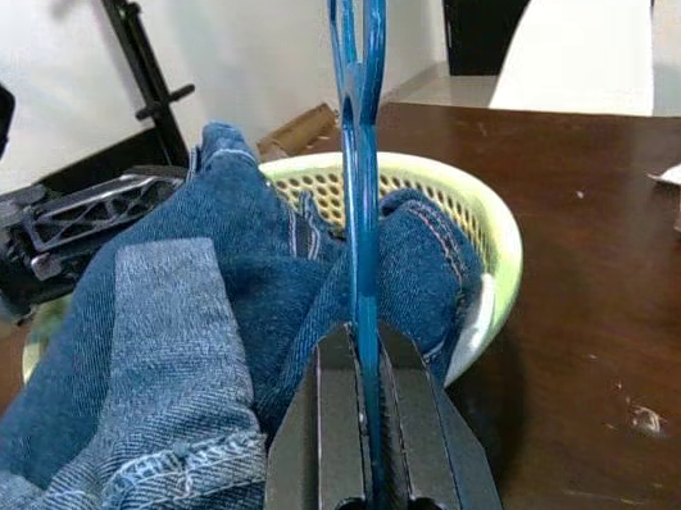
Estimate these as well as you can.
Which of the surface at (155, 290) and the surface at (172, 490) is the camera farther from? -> surface at (155, 290)
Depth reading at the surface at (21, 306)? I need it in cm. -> 25.8
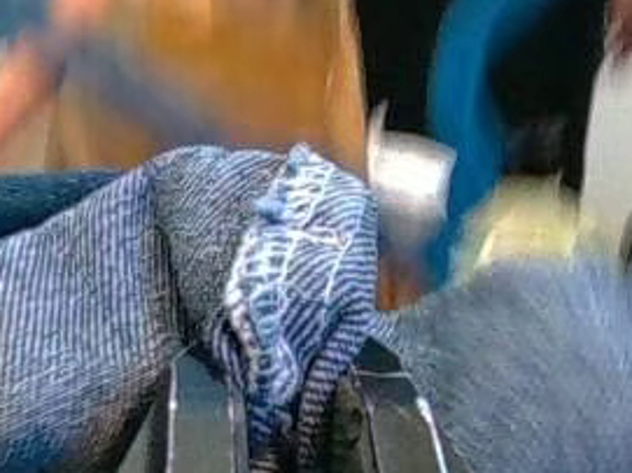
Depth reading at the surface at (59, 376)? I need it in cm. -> 9.5
